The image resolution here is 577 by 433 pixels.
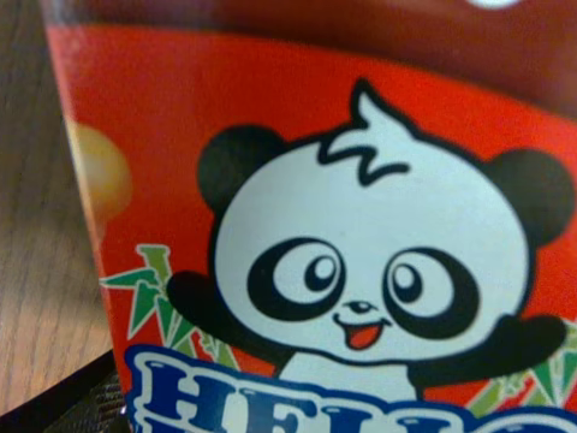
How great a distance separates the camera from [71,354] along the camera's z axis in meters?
0.109

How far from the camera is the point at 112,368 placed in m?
0.073

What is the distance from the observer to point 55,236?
92 millimetres

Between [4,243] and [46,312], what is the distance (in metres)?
0.021

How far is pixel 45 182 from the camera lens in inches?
3.38

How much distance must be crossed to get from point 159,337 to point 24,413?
0.075 ft

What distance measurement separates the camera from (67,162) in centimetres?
8.3

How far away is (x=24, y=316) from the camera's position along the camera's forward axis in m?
0.104

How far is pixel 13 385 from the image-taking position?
0.385 ft

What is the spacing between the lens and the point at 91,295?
0.099 metres

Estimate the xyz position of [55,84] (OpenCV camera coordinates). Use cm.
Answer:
(-4.4, -2.5, 7.6)

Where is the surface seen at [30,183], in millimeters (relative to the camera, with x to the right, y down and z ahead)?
(-56, -7, 86)

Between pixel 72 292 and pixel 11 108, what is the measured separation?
1.77 inches

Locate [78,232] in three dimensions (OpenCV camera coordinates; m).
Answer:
(-0.048, 0.004, 0.091)

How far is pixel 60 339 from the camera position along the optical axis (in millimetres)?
107

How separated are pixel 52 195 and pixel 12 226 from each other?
0.014 metres
